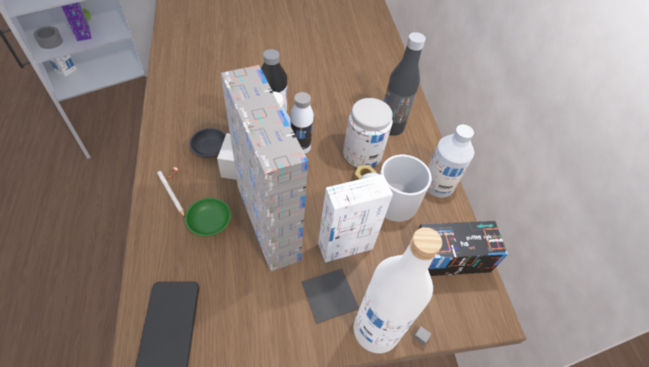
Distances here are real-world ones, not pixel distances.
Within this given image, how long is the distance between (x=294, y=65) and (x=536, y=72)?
0.56 metres

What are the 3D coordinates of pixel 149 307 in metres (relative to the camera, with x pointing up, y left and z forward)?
(-0.196, 0.276, 0.672)

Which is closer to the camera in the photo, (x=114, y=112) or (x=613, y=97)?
(x=613, y=97)

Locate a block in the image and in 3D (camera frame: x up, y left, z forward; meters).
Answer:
(422,336), at (-0.240, -0.154, 0.671)

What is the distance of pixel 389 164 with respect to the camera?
2.601 feet

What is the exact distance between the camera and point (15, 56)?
1458mm

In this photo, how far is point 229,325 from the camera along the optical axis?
673 mm

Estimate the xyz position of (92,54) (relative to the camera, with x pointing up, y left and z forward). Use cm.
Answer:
(69.4, 125.1, 229.5)

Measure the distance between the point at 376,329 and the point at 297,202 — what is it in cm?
20.7

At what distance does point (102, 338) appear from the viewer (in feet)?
4.83

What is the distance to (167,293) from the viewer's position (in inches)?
27.06

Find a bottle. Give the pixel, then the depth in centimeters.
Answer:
(397, 293), 50.4 centimeters

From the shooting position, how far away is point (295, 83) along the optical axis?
101.4 cm

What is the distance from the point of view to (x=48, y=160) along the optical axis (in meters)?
1.89

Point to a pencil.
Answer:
(171,193)

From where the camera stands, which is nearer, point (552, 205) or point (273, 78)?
point (273, 78)

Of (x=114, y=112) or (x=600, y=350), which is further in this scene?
(x=114, y=112)

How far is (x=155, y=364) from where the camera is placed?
62.4 cm

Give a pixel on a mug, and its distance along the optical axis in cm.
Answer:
(406, 181), 84.2 cm

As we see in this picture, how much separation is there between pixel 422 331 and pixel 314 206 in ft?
0.97

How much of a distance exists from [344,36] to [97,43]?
1451mm
